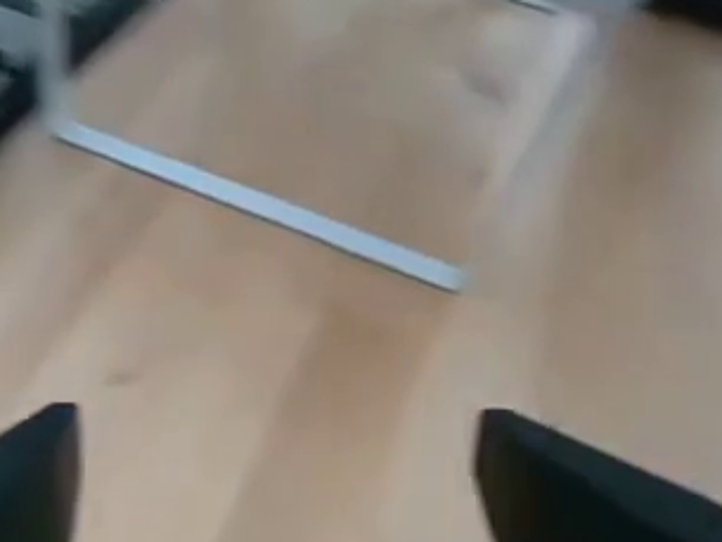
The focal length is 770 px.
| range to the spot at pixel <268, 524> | 27.0 centimeters |
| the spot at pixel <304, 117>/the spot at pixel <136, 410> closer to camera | the spot at pixel <136, 410> |
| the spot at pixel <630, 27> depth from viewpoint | 59.7 centimeters |
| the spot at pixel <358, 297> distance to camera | 35.8 centimeters |
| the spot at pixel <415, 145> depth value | 44.6 centimeters |
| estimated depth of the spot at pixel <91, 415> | 28.1 centimeters |
